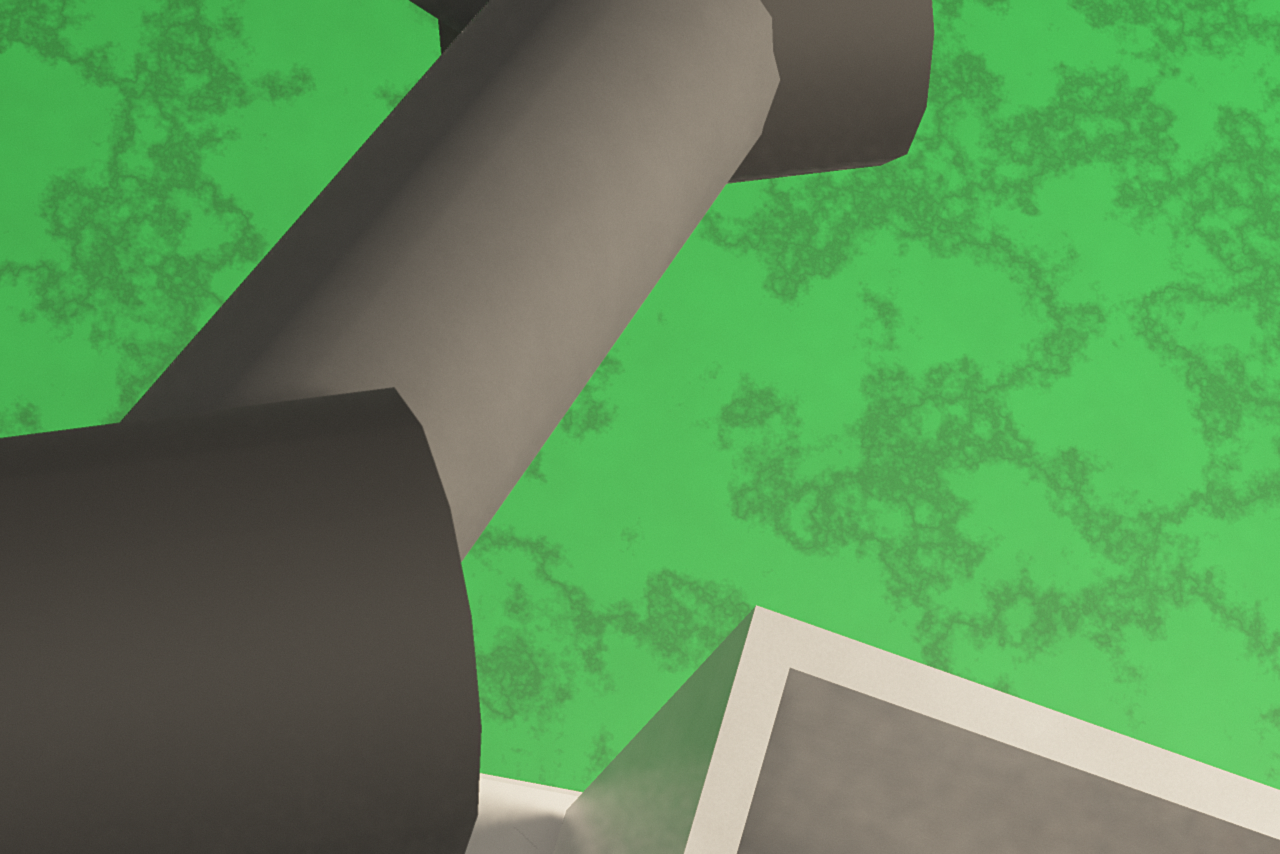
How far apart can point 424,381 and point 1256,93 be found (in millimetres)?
1615

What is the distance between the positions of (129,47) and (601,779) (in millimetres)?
1071

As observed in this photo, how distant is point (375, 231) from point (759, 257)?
1.440m

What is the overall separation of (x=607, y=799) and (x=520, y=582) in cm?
98.5

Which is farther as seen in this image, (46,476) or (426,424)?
(426,424)

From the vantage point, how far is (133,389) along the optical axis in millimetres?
2159

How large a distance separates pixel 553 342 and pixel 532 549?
134.6 cm

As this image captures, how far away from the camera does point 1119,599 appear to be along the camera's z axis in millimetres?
2244

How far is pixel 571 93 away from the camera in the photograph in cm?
88.2

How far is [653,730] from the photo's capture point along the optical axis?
1151 millimetres

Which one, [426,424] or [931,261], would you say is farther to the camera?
[931,261]

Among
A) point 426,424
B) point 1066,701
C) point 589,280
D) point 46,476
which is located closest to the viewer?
point 46,476

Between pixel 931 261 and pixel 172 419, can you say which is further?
pixel 931 261

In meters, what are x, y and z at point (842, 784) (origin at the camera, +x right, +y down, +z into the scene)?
(0.052, 0.092, 1.129)

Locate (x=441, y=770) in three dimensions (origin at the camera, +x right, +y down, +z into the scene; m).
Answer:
(-0.033, 0.058, 0.731)

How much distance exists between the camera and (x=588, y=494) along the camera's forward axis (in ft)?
7.205

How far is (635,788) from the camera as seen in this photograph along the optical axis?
45.15 inches

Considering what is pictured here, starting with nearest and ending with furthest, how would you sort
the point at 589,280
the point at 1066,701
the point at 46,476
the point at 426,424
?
1. the point at 46,476
2. the point at 426,424
3. the point at 589,280
4. the point at 1066,701

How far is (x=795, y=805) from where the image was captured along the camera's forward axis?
115.6 cm

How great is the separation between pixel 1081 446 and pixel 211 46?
0.494 metres

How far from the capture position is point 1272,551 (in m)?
2.272

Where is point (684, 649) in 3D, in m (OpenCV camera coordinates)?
(0.022, 0.111, 2.182)

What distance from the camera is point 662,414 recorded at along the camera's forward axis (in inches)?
87.34
